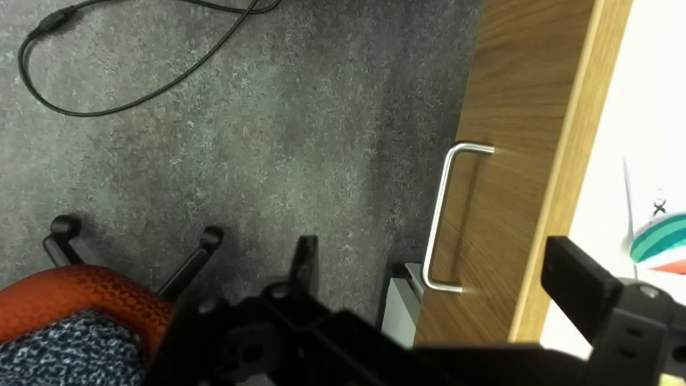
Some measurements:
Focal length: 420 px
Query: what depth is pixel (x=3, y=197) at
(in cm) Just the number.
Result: 105.7
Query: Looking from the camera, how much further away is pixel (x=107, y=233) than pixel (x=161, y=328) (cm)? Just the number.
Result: 45.5
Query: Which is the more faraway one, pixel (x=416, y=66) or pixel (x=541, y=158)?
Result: pixel (x=416, y=66)
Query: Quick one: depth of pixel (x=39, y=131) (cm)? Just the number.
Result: 102.6
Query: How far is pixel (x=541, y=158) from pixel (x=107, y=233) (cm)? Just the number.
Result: 113.8
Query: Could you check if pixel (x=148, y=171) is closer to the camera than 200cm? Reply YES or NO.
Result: YES
